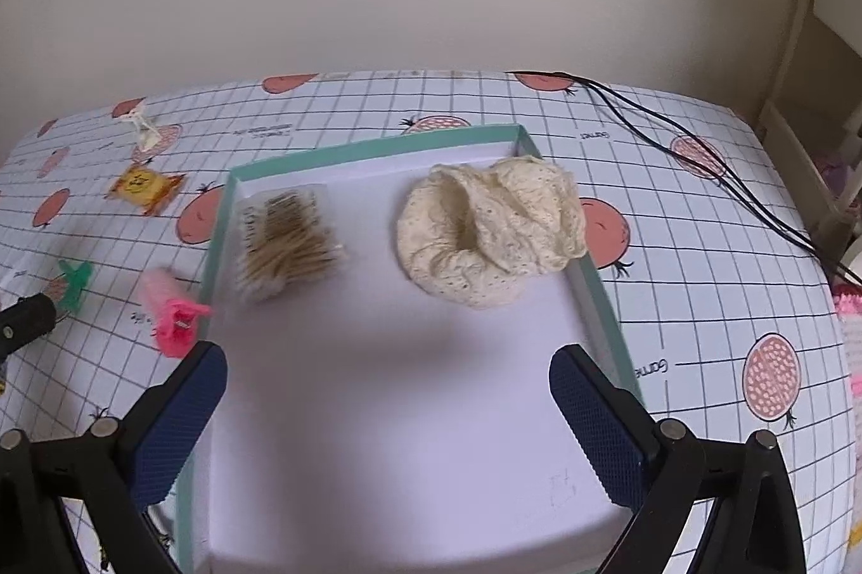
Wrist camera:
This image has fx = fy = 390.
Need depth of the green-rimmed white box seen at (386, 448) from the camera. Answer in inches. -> 7.0
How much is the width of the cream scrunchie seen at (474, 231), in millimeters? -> 77
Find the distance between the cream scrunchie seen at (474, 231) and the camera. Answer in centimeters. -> 21.4
